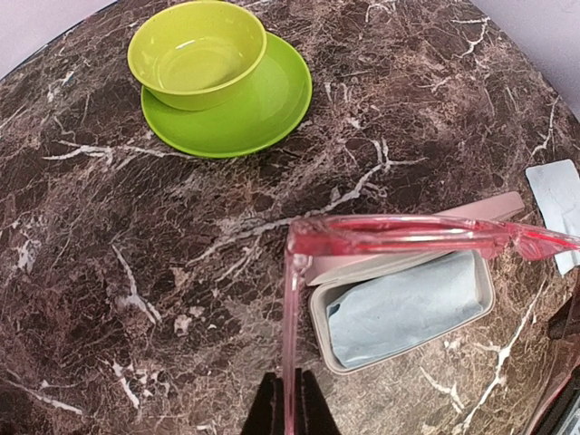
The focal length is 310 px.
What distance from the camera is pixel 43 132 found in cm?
24.0

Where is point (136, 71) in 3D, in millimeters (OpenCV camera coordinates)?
(-113, -114, 204)

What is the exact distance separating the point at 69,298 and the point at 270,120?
0.225 metres

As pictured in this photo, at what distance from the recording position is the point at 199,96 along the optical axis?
0.206 m

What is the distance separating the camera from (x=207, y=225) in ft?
0.767

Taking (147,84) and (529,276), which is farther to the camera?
(529,276)

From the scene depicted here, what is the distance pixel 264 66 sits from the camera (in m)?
0.269

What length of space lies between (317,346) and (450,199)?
7.01 inches

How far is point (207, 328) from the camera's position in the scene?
214 millimetres

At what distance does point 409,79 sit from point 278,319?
0.902ft

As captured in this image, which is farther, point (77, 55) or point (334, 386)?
point (77, 55)

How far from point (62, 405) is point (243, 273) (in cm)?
19.8

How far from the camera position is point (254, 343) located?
0.214 m

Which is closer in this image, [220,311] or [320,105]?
[220,311]

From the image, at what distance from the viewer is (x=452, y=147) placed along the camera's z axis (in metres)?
0.278

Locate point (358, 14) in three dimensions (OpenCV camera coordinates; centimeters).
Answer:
(9.3, -24.9, 31.8)

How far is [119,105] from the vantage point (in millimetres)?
254
